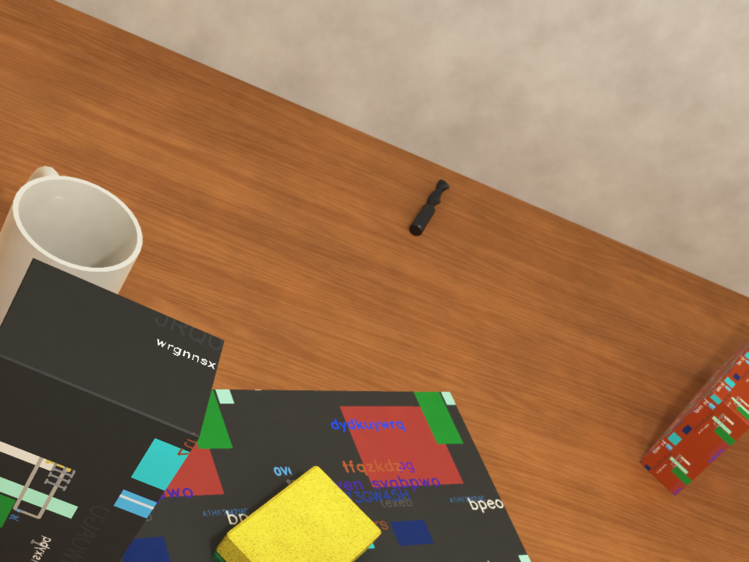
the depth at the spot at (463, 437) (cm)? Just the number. 86.7
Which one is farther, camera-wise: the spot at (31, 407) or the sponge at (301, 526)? sponge at (301, 526)
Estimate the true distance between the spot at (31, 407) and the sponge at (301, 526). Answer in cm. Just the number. 22.7
